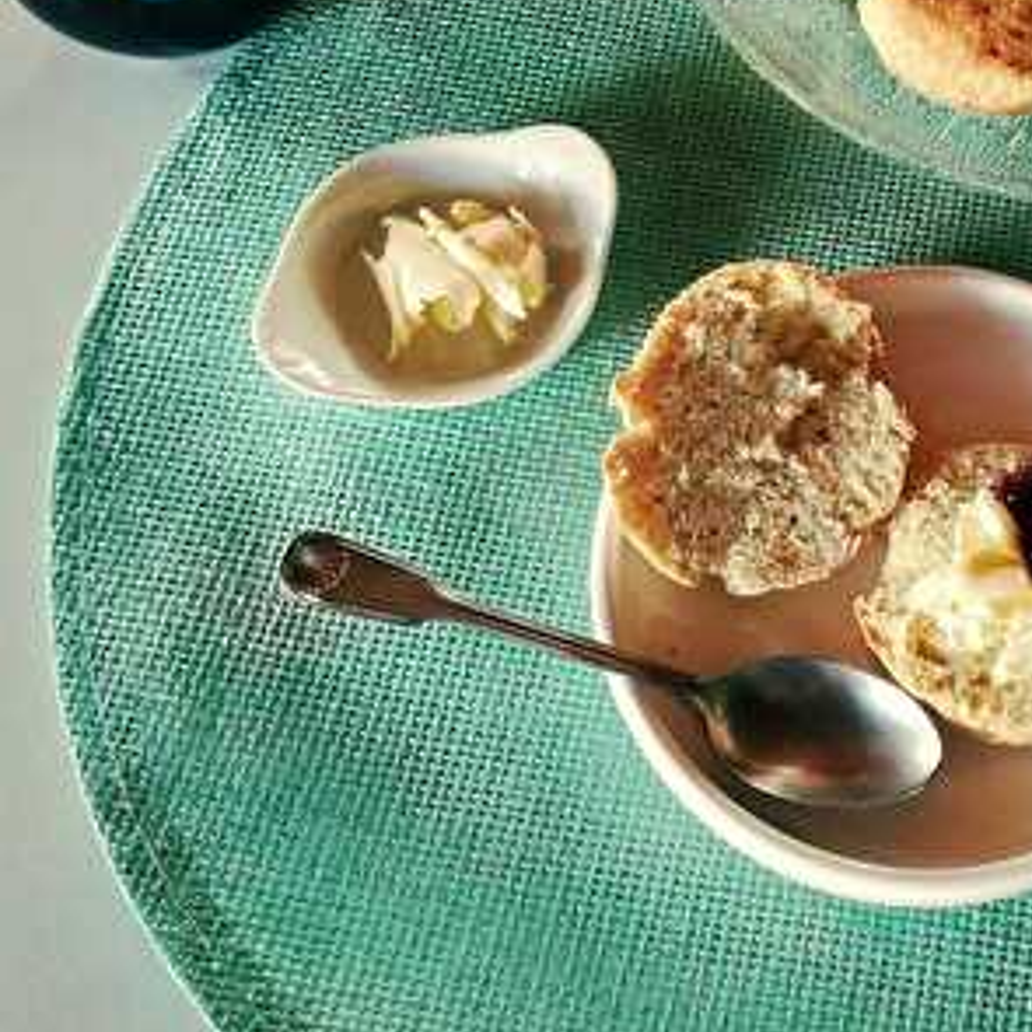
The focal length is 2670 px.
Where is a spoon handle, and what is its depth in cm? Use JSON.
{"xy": [432, 603], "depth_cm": 53.9}
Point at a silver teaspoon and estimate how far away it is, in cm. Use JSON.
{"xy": [736, 708], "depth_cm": 53.1}
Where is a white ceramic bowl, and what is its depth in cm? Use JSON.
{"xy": [977, 785], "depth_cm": 53.7}
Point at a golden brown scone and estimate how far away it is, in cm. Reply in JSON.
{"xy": [1005, 617], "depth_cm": 52.5}
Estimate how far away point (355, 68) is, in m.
0.620
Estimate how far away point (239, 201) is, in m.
0.604
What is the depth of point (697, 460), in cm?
55.0
